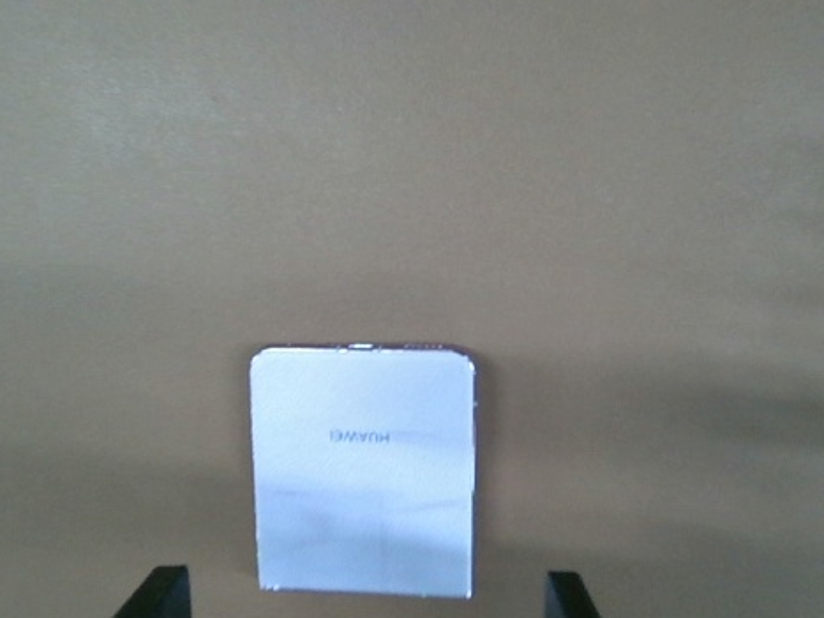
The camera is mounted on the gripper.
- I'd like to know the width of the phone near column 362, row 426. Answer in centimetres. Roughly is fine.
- 7 cm
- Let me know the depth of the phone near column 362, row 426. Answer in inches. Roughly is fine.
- 9 in
